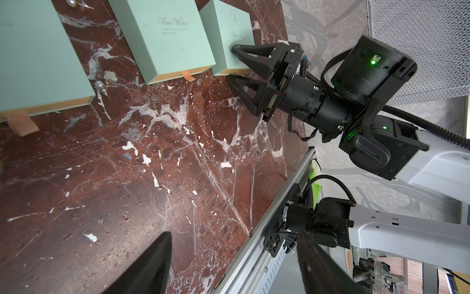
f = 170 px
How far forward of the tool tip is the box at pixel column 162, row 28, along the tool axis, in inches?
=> ~6.0 inches
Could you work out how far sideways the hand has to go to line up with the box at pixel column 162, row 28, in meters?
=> Left 0.078 meters
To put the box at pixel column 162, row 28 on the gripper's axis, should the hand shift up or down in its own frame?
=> Up
